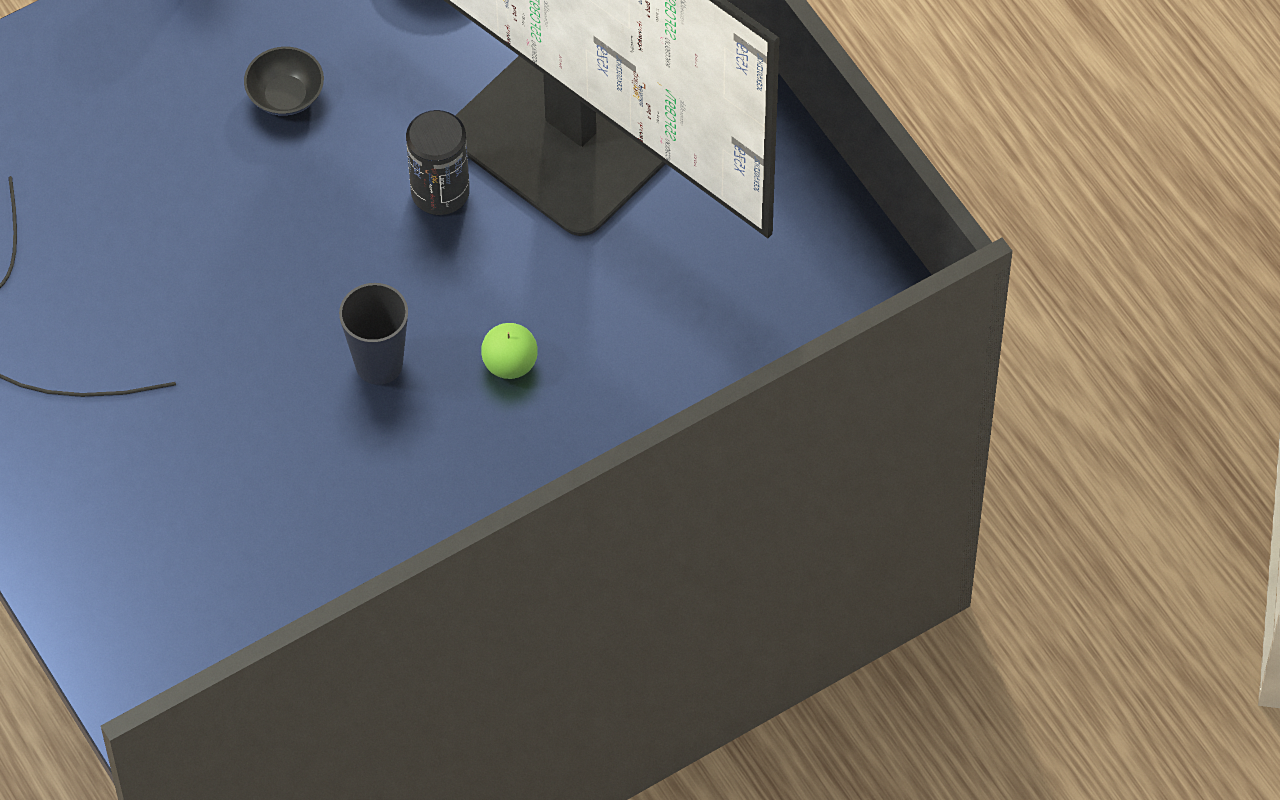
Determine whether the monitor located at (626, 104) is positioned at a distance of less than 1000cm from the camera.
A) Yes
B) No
A
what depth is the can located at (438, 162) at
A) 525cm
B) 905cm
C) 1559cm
A
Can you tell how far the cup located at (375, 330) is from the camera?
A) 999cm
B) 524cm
B
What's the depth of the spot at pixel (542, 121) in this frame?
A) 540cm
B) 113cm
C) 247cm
A
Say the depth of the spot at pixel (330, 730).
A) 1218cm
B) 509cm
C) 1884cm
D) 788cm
B
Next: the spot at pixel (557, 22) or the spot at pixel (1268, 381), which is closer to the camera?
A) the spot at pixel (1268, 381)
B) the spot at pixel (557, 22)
B
